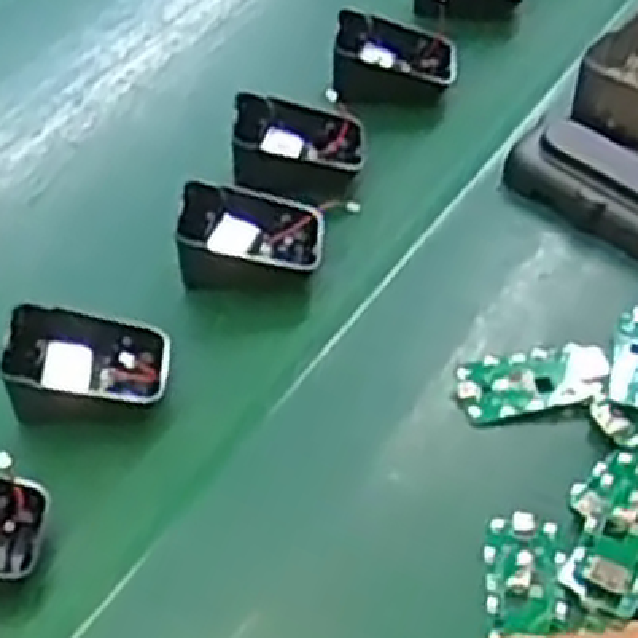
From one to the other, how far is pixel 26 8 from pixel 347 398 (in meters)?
0.45

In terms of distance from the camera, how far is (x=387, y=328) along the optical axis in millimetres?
582

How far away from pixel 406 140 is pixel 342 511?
0.24 meters

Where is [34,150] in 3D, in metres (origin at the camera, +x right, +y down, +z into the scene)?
(-0.154, -0.091, 0.676)

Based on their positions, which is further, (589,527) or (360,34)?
(360,34)

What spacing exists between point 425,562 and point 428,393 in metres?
0.08

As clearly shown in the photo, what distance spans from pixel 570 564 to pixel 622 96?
26.1cm

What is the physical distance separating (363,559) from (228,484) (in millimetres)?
65

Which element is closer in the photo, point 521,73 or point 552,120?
point 552,120

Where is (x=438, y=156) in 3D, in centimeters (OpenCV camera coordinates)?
(6.6, -8.9, 68.4)

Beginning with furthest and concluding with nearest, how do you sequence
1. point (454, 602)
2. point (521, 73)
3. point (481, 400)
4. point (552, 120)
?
1. point (521, 73)
2. point (552, 120)
3. point (481, 400)
4. point (454, 602)

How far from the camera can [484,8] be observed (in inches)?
29.51

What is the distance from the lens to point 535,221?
24.69 inches

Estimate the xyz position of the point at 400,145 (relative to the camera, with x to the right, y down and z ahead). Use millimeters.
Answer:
(45, -95, 681)

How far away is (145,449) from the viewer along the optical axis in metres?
0.55

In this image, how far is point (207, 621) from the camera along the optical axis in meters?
0.49

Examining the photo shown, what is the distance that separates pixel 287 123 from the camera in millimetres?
655

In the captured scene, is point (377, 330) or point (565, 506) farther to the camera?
point (377, 330)

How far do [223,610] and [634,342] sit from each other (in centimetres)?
21.7

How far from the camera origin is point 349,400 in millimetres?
555

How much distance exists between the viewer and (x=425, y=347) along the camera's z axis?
1.892 feet

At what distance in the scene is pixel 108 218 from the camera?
690mm

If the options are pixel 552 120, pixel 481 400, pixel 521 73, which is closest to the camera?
pixel 481 400
